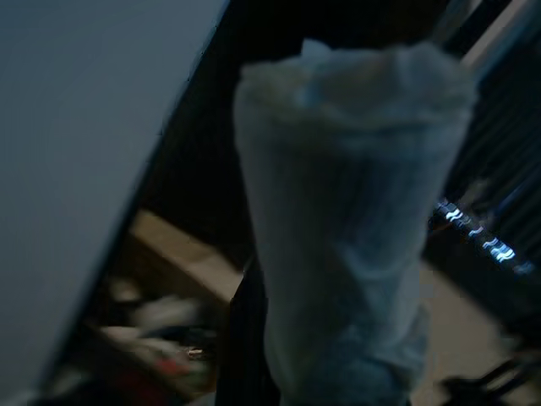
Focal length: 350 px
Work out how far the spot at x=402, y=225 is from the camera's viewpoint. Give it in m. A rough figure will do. I'd say 0.06 metres.
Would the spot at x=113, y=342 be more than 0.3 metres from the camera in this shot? Yes
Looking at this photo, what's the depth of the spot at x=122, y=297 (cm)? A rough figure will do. Looks like 94 centimetres.
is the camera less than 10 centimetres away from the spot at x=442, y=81 Yes
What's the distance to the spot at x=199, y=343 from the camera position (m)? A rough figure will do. Estimated at 0.89 metres.
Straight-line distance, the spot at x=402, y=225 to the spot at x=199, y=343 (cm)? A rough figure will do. approx 93 centimetres
